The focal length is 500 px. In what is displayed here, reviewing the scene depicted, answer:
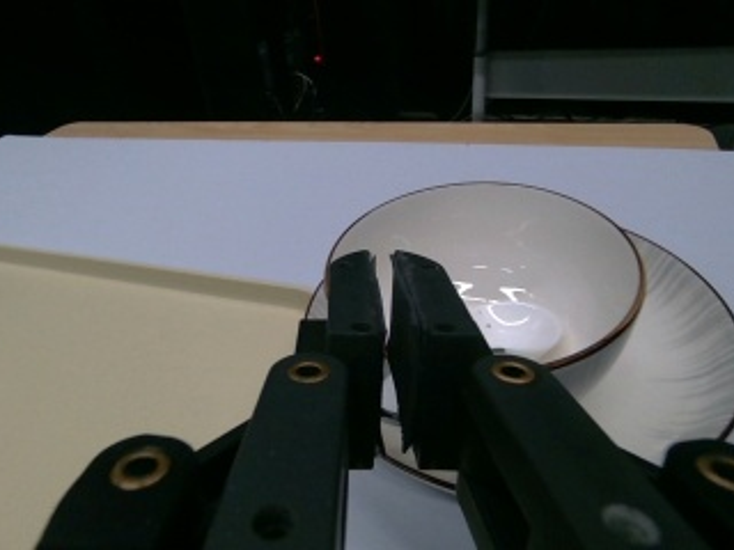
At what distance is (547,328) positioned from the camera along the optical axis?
21.8 cm

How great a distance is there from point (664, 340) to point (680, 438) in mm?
55

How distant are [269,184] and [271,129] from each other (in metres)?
0.177

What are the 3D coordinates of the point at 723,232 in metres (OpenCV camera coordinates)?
(0.216, -0.026, 0.313)

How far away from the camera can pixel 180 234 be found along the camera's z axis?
0.374m

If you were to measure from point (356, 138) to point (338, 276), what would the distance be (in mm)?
449

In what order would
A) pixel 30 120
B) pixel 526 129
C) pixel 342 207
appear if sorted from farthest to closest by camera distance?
pixel 30 120
pixel 526 129
pixel 342 207

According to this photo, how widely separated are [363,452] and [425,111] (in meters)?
1.753

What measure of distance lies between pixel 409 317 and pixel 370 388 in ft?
0.047

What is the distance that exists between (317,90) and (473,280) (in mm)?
1754

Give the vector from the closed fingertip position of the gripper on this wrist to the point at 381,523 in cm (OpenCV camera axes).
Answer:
(0.3, 8.7, 7.9)

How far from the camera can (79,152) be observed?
0.526 meters

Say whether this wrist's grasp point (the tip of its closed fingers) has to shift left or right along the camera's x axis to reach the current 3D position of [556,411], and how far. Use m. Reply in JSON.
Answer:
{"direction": "right", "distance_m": 0.022}

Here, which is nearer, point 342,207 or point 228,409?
point 228,409

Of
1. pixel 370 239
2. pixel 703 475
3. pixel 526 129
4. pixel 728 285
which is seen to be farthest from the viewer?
pixel 526 129

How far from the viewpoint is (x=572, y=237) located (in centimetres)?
21.5

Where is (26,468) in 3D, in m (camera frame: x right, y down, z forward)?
(-0.160, 0.091, 0.223)

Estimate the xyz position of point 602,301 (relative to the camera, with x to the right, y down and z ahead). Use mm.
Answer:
(91, 10, 198)

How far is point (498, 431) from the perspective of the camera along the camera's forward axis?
64mm

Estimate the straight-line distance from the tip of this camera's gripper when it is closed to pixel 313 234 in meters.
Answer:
0.250

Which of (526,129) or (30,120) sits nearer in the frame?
(526,129)

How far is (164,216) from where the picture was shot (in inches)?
15.75

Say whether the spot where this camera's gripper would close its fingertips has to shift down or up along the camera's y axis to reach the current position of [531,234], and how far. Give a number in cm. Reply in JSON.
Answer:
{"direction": "up", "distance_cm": 2.7}

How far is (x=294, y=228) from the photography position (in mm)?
367

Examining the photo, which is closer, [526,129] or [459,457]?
[459,457]

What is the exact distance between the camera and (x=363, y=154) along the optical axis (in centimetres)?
45.3

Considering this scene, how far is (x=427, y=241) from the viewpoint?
0.769 ft
